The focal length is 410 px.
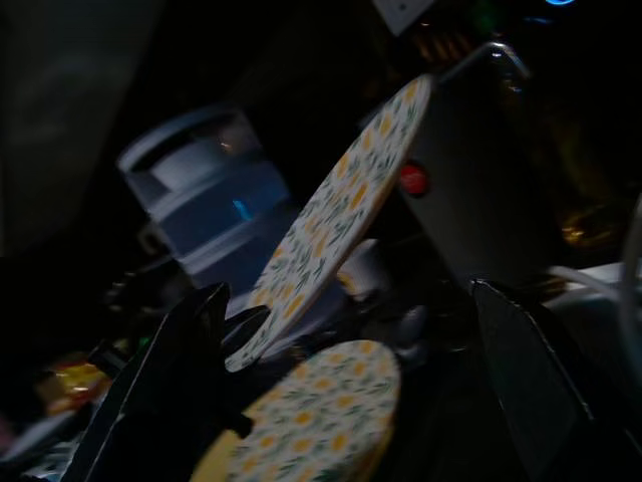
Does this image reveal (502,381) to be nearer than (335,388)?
Yes

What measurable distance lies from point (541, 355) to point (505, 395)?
2.0 cm

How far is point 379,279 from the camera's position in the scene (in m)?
0.634

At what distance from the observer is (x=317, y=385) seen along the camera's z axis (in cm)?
36.7

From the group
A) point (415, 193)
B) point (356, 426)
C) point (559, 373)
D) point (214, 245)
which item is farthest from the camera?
point (214, 245)

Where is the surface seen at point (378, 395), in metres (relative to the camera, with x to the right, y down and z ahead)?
(0.044, 0.122, 0.305)

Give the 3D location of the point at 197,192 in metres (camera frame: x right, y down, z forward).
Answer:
(-0.197, -0.065, 0.649)

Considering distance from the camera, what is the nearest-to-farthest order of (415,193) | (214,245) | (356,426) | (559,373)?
(559,373) → (356,426) → (415,193) → (214,245)

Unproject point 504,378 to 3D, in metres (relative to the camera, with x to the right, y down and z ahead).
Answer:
(0.041, 0.033, 0.092)

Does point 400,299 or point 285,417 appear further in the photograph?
point 400,299

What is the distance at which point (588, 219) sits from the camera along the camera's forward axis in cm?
41.5

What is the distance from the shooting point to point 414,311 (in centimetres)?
47.2

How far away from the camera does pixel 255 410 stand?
39.4 centimetres

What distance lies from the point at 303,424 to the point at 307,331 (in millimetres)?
300

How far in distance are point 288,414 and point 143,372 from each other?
32.2 cm

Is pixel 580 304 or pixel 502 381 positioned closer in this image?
pixel 502 381

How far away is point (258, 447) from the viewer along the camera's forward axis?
1.134ft

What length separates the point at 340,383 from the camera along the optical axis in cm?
35.2

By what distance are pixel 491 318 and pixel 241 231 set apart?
1.899 feet

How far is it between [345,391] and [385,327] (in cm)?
15.4

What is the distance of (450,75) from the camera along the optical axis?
0.407 metres

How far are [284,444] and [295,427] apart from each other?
16mm

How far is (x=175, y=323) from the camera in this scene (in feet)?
0.255
